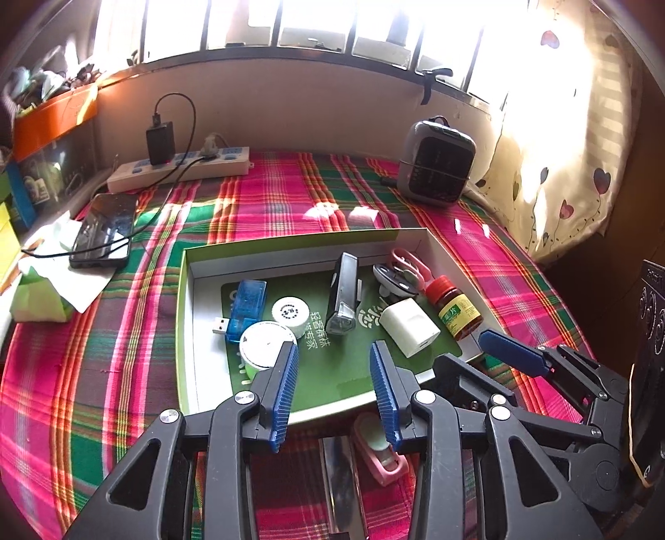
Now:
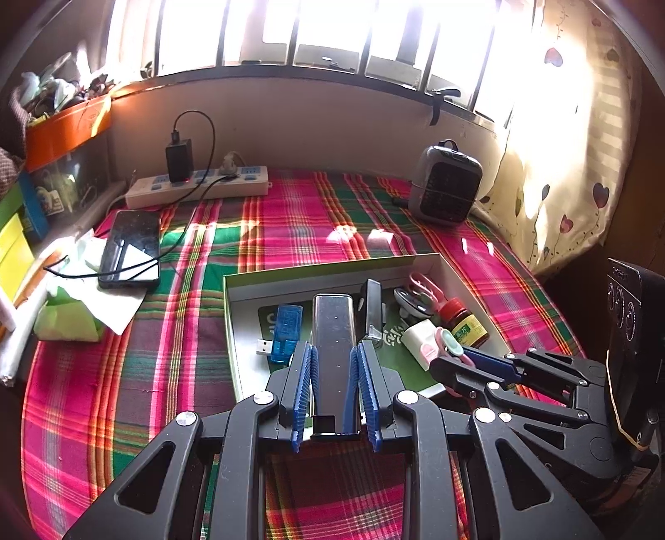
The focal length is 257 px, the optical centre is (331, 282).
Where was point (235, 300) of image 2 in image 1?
[199, 276]
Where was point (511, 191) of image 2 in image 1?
[508, 175]
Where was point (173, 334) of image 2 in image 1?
[134, 313]
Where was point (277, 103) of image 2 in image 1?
[260, 84]
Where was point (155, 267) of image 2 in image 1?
[125, 246]
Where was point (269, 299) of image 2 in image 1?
[235, 276]
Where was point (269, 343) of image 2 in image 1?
[226, 321]
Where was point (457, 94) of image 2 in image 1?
[450, 74]
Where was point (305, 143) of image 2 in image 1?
[290, 124]
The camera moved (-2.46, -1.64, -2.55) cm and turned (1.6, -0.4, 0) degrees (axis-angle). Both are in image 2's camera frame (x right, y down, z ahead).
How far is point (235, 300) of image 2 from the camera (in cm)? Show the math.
Same point in image 1: (199, 276)
Lens distortion: too large to triangulate
Estimated depth ≈ 23.5 cm
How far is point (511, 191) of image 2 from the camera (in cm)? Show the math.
Same point in image 1: (508, 175)
Lens distortion: too large to triangulate
Estimated depth ≈ 50.5 cm
